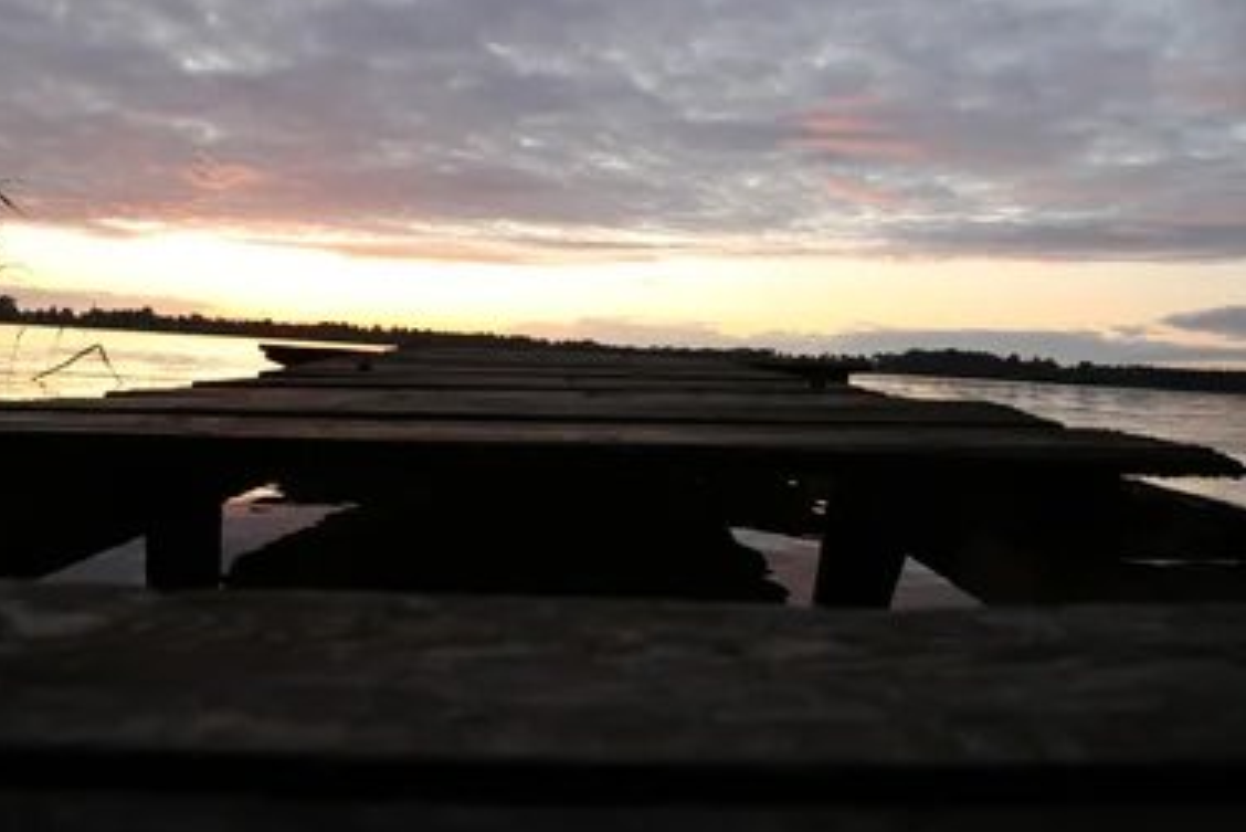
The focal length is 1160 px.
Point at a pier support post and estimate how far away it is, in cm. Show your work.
Pixel: (859, 548)
Opposite edges: (853, 604), (873, 485)
Span in the image = √((873 − 853)² + (604 − 485)²) = 121 px
True span ≈ 10.5 cm
Depth = focal length × true span ÷ span in the image = 1160 × 10.5 ÷ 121 = 100.7 cm
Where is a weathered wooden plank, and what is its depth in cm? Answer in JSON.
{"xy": [455, 439], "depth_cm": 84.1}
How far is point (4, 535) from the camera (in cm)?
87.3
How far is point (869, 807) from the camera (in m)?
0.372
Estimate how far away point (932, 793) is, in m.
0.375
